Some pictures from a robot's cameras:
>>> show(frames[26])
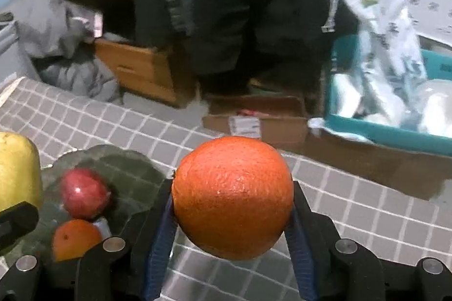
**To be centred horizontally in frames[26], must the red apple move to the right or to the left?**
Right.

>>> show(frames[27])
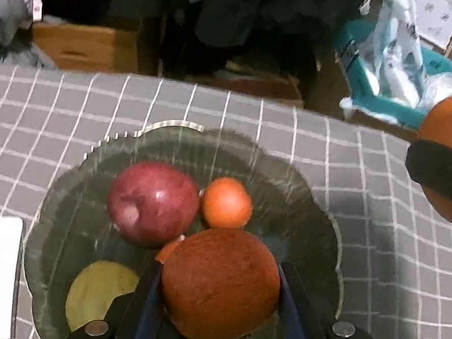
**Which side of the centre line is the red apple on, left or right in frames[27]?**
Left.

